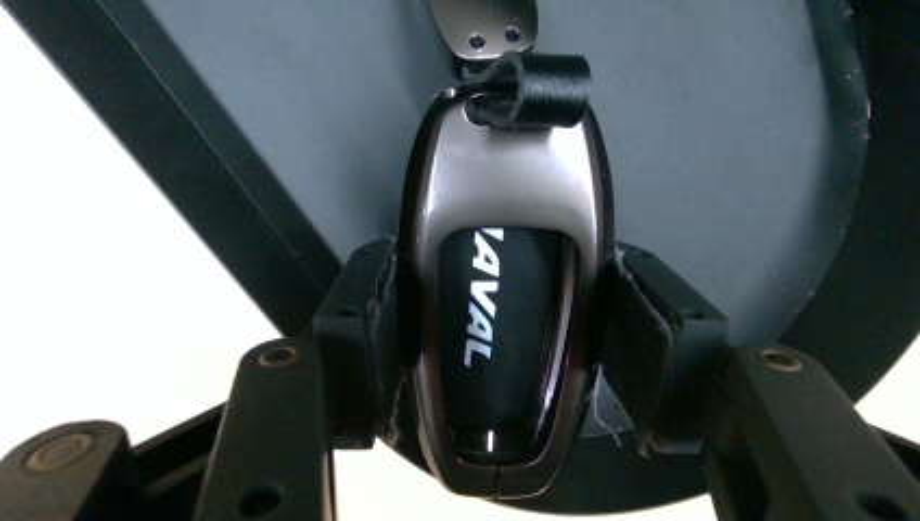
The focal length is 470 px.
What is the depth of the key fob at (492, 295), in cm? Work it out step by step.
Actual size ≈ 3.7 cm
Opposite edges: (398, 283), (596, 310)
Size in pixels = √((596 - 398)² + (310 - 283)²) = 200 px
Depth = focal length · actual size / size in pixels = 470 · 3.7 / 200 = 8.7 cm
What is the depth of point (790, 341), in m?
0.139
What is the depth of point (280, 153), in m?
0.114
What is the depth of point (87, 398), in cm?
12.8
